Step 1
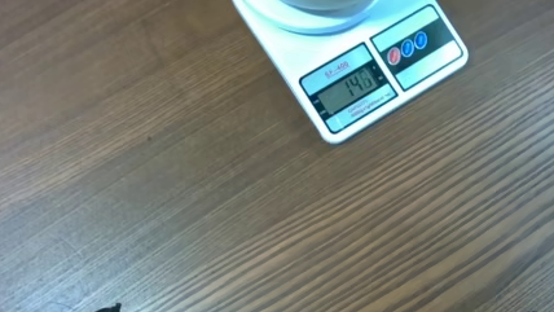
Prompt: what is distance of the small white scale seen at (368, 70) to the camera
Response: 35.3 centimetres

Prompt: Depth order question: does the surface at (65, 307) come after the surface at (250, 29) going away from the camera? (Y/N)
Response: N

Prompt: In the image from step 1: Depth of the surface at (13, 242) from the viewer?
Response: 35.5 centimetres

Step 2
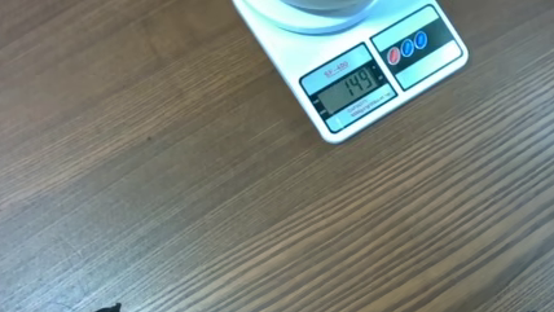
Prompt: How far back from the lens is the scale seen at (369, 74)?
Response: 35.2 centimetres

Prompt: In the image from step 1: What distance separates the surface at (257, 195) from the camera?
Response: 35.1 centimetres

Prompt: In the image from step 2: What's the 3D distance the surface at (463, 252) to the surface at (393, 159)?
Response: 9.7 centimetres

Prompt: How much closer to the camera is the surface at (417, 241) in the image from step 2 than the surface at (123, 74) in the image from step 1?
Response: 5.6 centimetres

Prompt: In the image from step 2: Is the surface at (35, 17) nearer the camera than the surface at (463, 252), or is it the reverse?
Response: the surface at (463, 252)

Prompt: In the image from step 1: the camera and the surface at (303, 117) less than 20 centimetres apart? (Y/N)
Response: N

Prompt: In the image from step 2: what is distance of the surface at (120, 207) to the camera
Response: 35.6 centimetres

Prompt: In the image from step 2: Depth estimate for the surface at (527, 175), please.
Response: 33.9 centimetres

